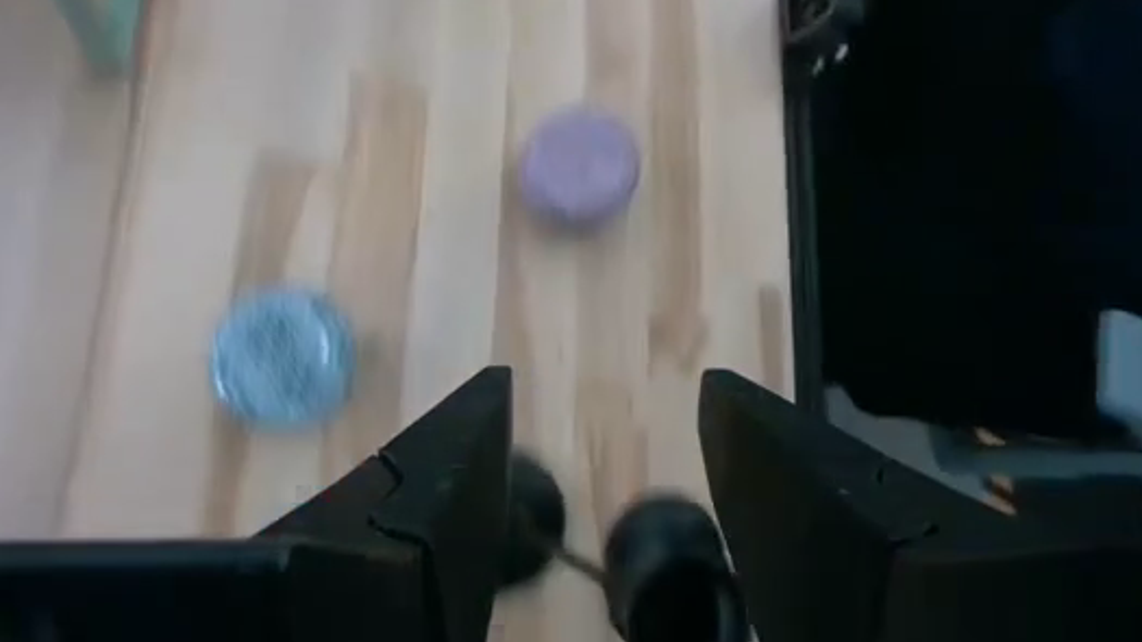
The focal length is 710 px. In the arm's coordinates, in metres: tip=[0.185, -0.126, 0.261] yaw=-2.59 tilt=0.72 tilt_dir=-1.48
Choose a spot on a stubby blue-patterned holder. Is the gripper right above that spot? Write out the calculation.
Stubby blue-patterned holder: at (281, 347)
Spot straight below the gripper: (368, 451)
Error right in the picture: about -0.047 m
Error up in the picture: about 0.045 m
Picture right, in the arm's axes = (cos(yaw), sin(yaw)) = (cos(-2.59), sin(-2.59)) = (-0.852, -0.524)
Picture up, in the arm's axes = (-sin(yaw), cos(yaw)) = (0.524, -0.852)
Move = error right * picture right + error up * picture up = -0.047 * (-0.852, -0.524) + 0.045 * (0.524, -0.852) = (0.064, -0.014) m
Target = tip + move = (0.185, -0.126) + (0.064, -0.014) = (0.249, -0.140) m
Length of the move = sqrt(0.064^2 + (-0.014)^2) = 0.066 m
Lined up (within 0.02 m)? 0.066 >= 0.02, so no
